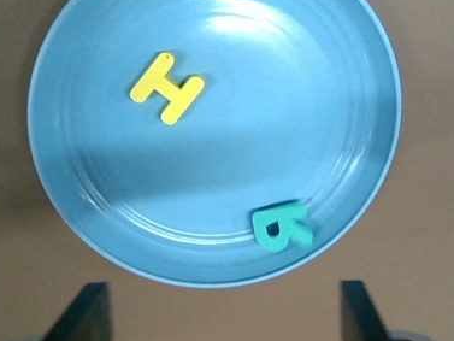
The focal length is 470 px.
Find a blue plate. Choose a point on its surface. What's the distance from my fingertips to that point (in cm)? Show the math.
Where the fingertips would meet: pixel (226, 293), depth ≈ 16.4 cm
Blue plate: pixel (293, 121), depth ≈ 27.3 cm
Forward = object depth − fingertip depth = 27.3 − 16.4 = 10.9 cm
Right of the fingertips ≈ 3.2 cm
Down from the fingertips ≈ -6.1 cm
Distance = √(forward² + right² + down²) = √(10.9² + 3.2² + (-6.1)²) = 12.9 cm
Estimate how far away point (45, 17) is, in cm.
23.7
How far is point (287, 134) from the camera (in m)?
0.28
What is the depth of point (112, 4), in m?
0.23
